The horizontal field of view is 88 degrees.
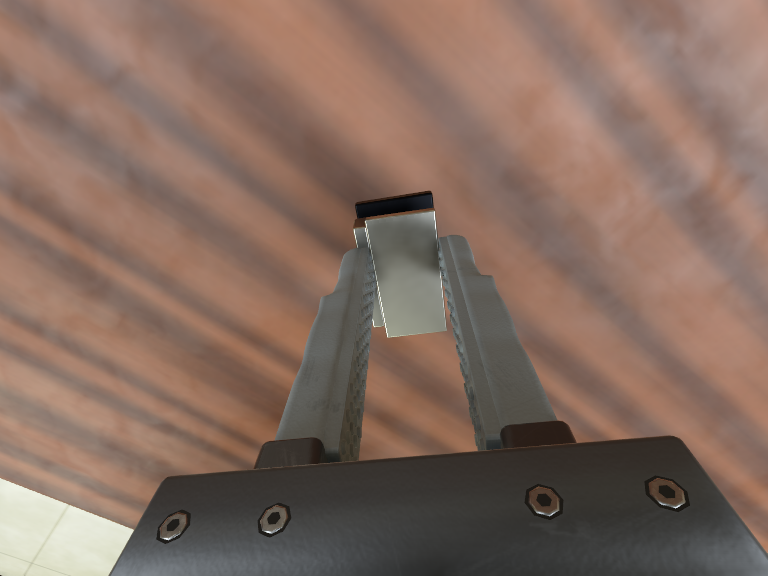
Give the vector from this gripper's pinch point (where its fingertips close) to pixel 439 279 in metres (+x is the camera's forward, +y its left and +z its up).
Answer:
(0.001, -0.014, -0.008)

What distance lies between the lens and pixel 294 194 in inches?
8.56

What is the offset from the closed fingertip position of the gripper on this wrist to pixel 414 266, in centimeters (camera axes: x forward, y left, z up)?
(-0.2, -0.3, -0.3)

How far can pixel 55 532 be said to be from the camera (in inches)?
76.92

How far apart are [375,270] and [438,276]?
0.027 m

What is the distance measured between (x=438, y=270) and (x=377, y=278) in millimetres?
26

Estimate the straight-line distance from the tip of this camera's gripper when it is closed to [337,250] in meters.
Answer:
0.076

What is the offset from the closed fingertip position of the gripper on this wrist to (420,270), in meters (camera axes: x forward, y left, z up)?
(-0.001, -0.006, -0.004)

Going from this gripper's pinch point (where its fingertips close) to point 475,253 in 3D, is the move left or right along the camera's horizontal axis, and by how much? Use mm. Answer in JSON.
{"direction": "right", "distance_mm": 44}

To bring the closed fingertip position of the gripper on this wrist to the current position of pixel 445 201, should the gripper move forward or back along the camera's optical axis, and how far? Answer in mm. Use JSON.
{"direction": "forward", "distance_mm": 49}

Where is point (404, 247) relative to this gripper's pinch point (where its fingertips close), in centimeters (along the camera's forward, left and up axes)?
(-0.6, 0.1, 0.5)

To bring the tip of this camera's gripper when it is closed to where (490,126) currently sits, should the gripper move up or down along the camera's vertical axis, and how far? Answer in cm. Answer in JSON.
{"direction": "up", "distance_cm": 6.8}

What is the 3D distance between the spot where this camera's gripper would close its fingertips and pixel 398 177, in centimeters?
6.4

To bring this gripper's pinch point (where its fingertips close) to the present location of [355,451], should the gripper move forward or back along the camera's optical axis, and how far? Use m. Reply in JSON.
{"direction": "back", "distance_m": 0.078}

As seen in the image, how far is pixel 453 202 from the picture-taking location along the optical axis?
0.712 ft

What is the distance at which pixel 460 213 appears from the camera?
0.220m

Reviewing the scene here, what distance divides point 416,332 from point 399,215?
56 millimetres

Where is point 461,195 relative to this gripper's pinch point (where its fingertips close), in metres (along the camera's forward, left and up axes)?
(0.048, -0.032, 0.038)

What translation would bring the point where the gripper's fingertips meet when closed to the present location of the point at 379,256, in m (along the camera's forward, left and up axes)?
(-0.004, 0.011, 0.001)

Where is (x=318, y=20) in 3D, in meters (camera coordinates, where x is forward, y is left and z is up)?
(0.178, 0.029, 0.119)
